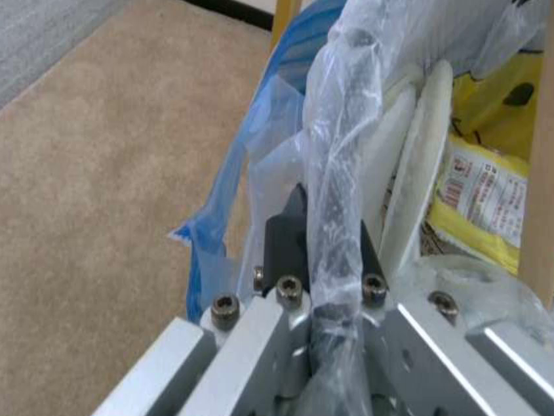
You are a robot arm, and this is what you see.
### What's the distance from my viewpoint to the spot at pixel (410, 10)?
119 millimeters

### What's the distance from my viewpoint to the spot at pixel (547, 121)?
121 millimeters

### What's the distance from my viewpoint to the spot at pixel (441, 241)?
190 millimeters

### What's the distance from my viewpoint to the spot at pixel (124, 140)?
697 millimeters

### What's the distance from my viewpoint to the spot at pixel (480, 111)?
182 millimeters

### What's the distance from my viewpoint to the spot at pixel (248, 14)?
1146 millimeters

